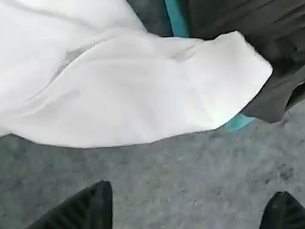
depth of the folded dark shirt at (x=282, y=2)
Options: 9.5 inches | 6.0 inches | 15.0 inches | 23.8 inches
9.5 inches
Of the spot at (x=80, y=55) and the spot at (x=217, y=163), which has the smaller depth?
Options: the spot at (x=217, y=163) | the spot at (x=80, y=55)
the spot at (x=80, y=55)
If you measured from the camera, how much farther would the spot at (x=258, y=136) be than the spot at (x=58, y=167)?
Options: 5.0 inches | 2.9 inches | 1.7 inches | 8.5 inches
1.7 inches
Which is nearer to the camera, would you say: the spot at (x=63, y=188) or the spot at (x=72, y=101)?
Options: the spot at (x=63, y=188) | the spot at (x=72, y=101)
the spot at (x=72, y=101)
How far off is the spot at (x=29, y=139) from whoever took this picture?
Options: 4.8 inches | 9.4 inches | 18.5 inches
9.4 inches
In three-dimensional space, how far apart are the folded dark shirt at (x=282, y=2) and the spot at (x=217, y=163)?
Options: 0.8 inches | 2.7 inches | 1.5 inches | 5.0 inches
5.0 inches
how far away is the spot at (x=80, y=55) from the spot at (x=258, y=136)
Options: 3.3 inches | 6.4 inches
6.4 inches
What is the distance between the spot at (x=58, y=167) and the spot at (x=72, y=101), measured point to point?
Options: 5.0 inches | 2.4 inches | 10.7 inches
2.4 inches
